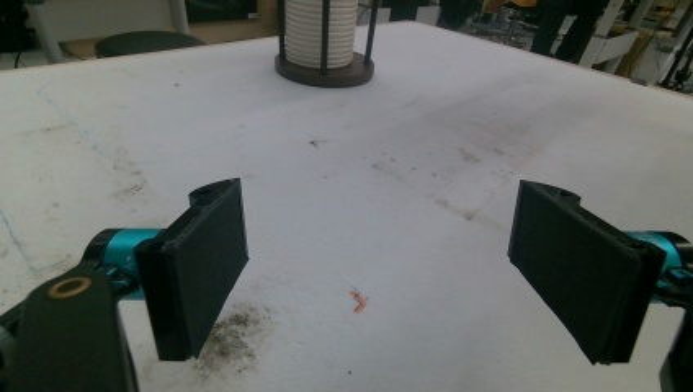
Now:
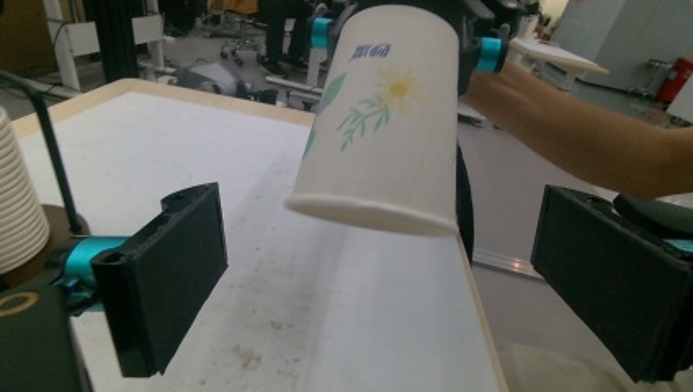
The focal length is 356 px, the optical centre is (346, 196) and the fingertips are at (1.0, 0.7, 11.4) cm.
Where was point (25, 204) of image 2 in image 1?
[347, 42]
